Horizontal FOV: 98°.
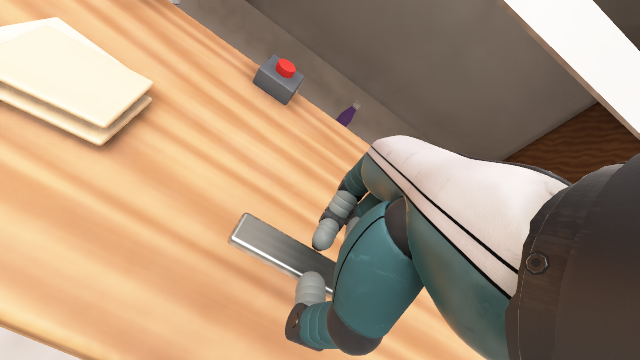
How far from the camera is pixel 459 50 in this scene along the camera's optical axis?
1246 mm

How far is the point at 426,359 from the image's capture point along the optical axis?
311 millimetres

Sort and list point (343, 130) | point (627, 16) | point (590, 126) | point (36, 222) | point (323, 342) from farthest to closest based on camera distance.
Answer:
point (590, 126), point (627, 16), point (343, 130), point (36, 222), point (323, 342)

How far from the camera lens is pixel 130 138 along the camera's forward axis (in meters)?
0.27

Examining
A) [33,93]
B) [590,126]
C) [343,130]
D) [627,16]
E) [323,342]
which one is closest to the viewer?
[323,342]

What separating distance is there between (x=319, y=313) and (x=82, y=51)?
1.062 ft

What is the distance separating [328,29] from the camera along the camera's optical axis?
1.32 metres

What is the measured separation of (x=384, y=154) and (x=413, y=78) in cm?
141.3

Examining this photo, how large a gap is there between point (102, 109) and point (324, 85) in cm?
107.1

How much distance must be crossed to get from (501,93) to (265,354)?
4.973ft

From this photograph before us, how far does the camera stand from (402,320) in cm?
32.3

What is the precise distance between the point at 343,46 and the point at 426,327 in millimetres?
1306

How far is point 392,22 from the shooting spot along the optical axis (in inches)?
48.72

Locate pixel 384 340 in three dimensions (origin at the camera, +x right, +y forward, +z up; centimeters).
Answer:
(6.8, 29.6, -16.9)

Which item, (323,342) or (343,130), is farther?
(343,130)

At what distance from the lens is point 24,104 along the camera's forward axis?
0.23m

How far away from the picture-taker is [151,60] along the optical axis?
0.34m

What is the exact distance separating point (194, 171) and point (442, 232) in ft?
0.89

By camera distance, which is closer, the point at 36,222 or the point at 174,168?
the point at 36,222

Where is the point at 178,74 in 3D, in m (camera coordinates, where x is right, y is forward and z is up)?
(-0.176, 0.349, 0.131)

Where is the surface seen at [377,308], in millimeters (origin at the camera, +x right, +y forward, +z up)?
(19, 91, -42)

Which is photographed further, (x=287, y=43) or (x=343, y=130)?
(x=287, y=43)

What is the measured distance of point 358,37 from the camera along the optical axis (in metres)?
1.31
